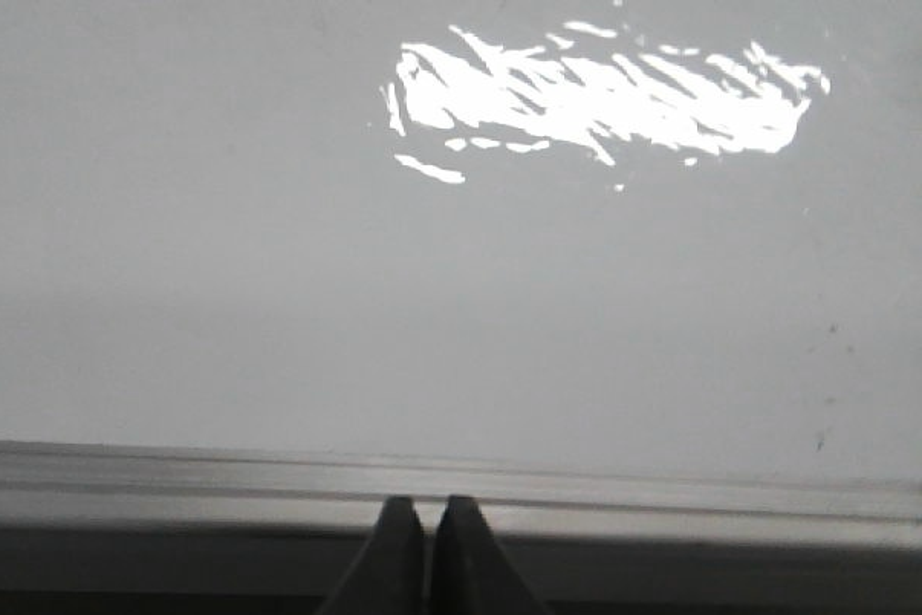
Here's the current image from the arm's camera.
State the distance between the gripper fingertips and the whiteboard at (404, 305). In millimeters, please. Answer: ~105 millimeters
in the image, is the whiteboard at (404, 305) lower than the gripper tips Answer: no
